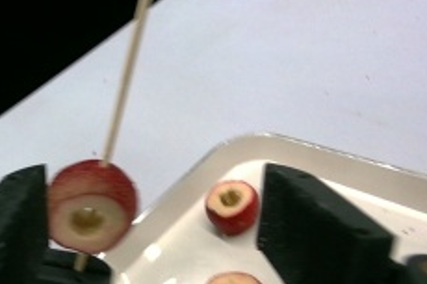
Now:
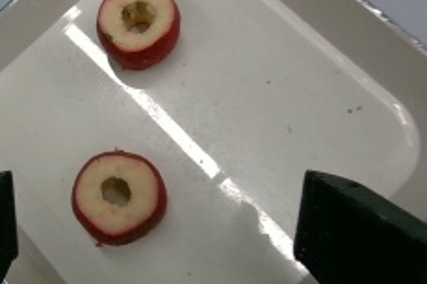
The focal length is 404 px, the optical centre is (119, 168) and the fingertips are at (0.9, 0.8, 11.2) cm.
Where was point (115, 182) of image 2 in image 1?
out of view
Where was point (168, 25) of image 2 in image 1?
[250, 197]
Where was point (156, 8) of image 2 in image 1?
[242, 192]
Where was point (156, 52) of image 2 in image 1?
[247, 216]
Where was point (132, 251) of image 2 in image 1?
out of view
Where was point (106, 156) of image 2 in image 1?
[221, 275]
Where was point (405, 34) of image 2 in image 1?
[414, 173]
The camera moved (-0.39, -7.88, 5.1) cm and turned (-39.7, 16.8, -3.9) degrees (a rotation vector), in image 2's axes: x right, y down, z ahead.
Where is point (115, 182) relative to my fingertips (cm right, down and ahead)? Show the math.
In image 1: out of view, so can't triangulate
Depth by eye ≈ 13.0 cm
Right of the camera = (x − centre x) × depth / focal length = (115 − 119) × 13.0 / 404 = -0.1 cm
Down from the camera = (y − centre y) × depth / focal length = (182 − 168) × 13.0 / 404 = 0.5 cm
Offset = (right, down, depth) − fingertips = (-0.1, 0.5, 13.0) − (0.9, 0.8, 11.2) = (-1.0, -0.3, 1.8) cm
Between the fingers? no
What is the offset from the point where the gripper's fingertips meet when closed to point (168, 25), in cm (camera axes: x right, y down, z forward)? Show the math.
In image 1: (250, 197)
Lens distortion: small
With the camera's turn undone = (250, 197) rotated by (39.7, -16.8, 3.9) degrees = (145, -109)
Shift in y = -109 − 25 = -134 px
Pixels from centre = -109 − 168 = -277 px
Depth = (focal length × move down − pixels from centre × move ahead) / shift = (404 × (-7.88) − (-277) × 5.1) / (-134) = (-3183.52 − (-1412.7)) / (-134) = -1770.82 / (-134) = 13.2 cm
Right of the camera = (x − centre x) × depth / focal length = (168 − 119) × 13.2 / 404 = 1.6 cm
Down from the camera = (y − centre y) × depth / focal length = (25 − 168) × 13.2 / 404 = -4.7 cm
Offset = (right, down, depth) − fingertips = (1.6, -4.7, 13.2) − (0.9, 0.8, 11.2) = (0.7, -5.5, 2.0) cm
Between the fingers? no
